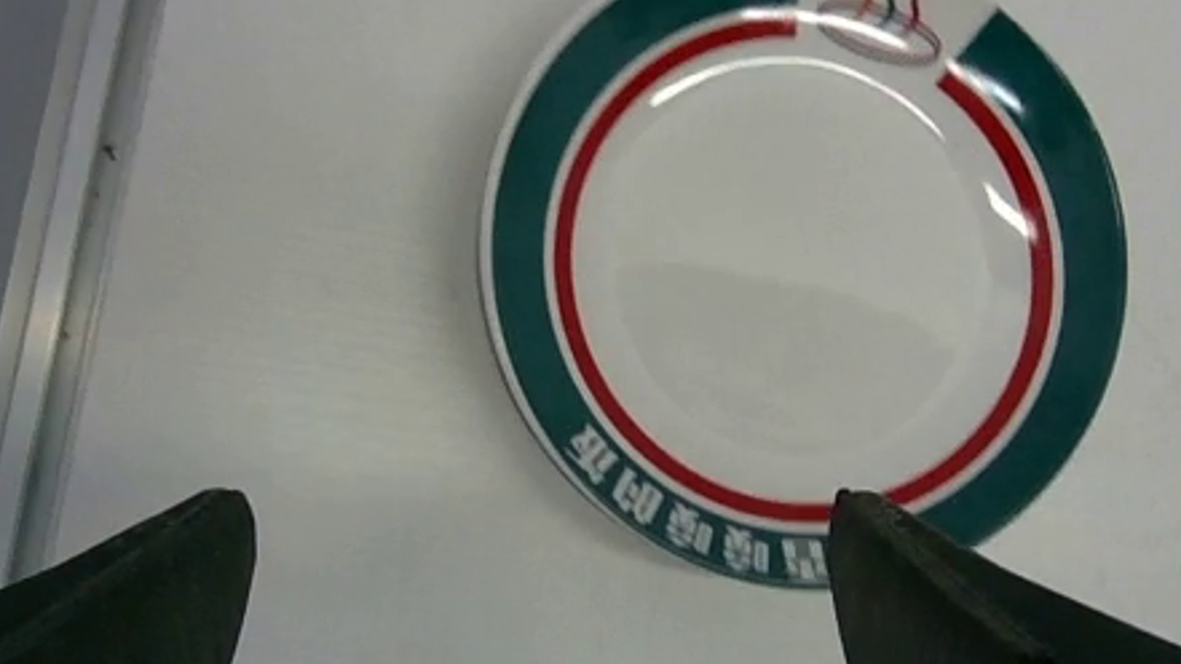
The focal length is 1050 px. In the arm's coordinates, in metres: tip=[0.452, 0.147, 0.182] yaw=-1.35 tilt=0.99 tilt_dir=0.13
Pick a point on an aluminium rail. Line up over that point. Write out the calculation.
Aluminium rail: at (76, 255)
Spot straight below the gripper: (484, 507)
Gap right in the image ≈ -0.127 m
Gap up in the image ≈ 0.078 m
Image right, in the arm's axes = (cos(yaw), sin(yaw)) = (cos(-1.35), sin(-1.35)) = (0.219, -0.976)
Image up, in the arm's axes = (-sin(yaw), cos(yaw)) = (0.976, 0.219)
Move = gap right × image right + gap up × image up = -0.127 × (0.219, -0.976) + 0.078 × (0.976, 0.219) = (0.048, 0.141) m
Goal = tip + move = (0.452, 0.147) + (0.048, 0.141) = (0.500, 0.288) m
Length of the move = √(0.048² + 0.141²) = 0.149 m
Lined up before the move (within 0.02 m)? 0.149 ≥ 0.02, so no
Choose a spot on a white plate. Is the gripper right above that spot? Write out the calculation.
White plate: at (804, 261)
Spot straight below the gripper: (484, 507)
Gap right in the image ≈ 0.100 m
Gap up in the image ≈ 0.077 m
Image right, in the arm's axes = (cos(yaw), sin(yaw)) = (cos(-1.35), sin(-1.35)) = (0.219, -0.976)
Image up, in the arm's axes = (-sin(yaw), cos(yaw)) = (0.976, 0.219)
Move = gap right × image right + gap up × image up = 0.100 × (0.219, -0.976) + 0.077 × (0.976, 0.219) = (0.097, -0.081) m
Goal = tip + move = (0.452, 0.147) + (0.097, -0.081) = (0.549, 0.066) m
Length of the move = √(0.097² + (-0.081)²) = 0.126 m
Lined up (within 0.02 m)? 0.126 ≥ 0.02, so no
